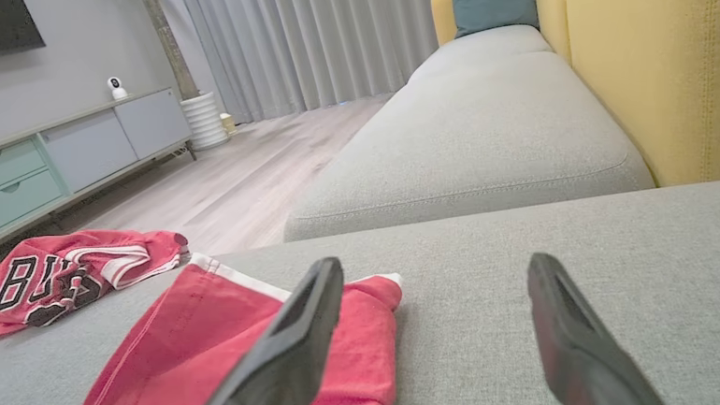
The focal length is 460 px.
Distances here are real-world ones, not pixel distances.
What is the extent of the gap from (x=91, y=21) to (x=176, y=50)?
539 mm

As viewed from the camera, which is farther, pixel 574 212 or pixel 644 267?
pixel 574 212

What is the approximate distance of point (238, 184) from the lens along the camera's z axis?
243.3cm

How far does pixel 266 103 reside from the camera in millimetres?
4221

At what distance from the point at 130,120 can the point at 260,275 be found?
277.2cm

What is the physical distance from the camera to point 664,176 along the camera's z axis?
566 mm

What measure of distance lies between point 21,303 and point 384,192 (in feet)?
1.439

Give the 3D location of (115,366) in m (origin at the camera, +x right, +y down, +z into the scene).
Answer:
(-0.131, 0.089, 0.261)

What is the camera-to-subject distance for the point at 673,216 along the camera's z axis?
0.333 m

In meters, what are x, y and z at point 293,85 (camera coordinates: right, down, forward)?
(-0.550, -0.983, 4.093)

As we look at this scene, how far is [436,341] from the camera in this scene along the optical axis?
0.279 m

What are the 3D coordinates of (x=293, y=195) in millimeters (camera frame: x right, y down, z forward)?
(-274, -29, 1999)

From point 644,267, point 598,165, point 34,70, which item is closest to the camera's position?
point 644,267

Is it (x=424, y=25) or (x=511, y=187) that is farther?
(x=424, y=25)

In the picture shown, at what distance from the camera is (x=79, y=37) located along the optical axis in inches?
121.49

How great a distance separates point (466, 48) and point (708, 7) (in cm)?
165.1

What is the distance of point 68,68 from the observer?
9.775 feet

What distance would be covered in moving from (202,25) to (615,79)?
393.7cm

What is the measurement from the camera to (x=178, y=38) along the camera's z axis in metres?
3.852

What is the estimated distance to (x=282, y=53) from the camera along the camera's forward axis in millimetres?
4002

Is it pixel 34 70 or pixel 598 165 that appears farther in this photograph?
pixel 34 70

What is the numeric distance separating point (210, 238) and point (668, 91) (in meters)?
1.585

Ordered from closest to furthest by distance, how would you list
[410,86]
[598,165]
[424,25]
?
[598,165]
[410,86]
[424,25]
